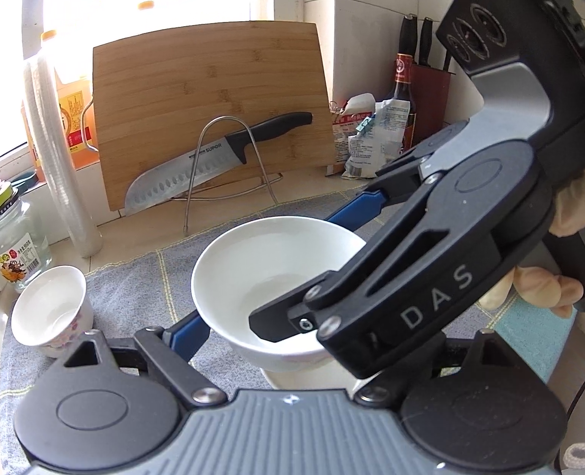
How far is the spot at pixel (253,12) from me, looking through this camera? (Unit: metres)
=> 0.481 metres
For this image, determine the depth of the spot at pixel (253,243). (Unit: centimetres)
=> 18.9 centimetres
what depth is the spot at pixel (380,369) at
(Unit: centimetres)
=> 6.5 centimetres
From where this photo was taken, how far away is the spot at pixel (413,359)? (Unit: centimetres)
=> 7.5 centimetres
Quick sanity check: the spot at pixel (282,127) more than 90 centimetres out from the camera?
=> no
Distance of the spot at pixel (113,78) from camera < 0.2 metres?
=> no
